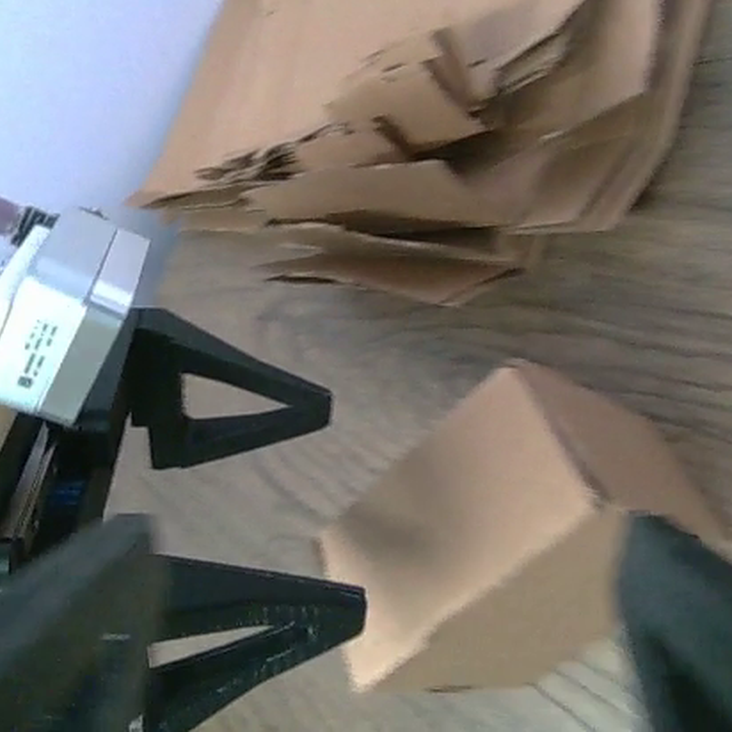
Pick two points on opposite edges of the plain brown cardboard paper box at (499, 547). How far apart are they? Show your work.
Physical size: about 15.2 cm
Opposite edges: (351, 675), (647, 421)
Size in pixels = sqrt((647 - 351)^2 + (675 - 421)^2) = 390 px
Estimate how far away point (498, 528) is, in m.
0.21
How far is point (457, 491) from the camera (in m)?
0.23
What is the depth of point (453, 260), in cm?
38.4
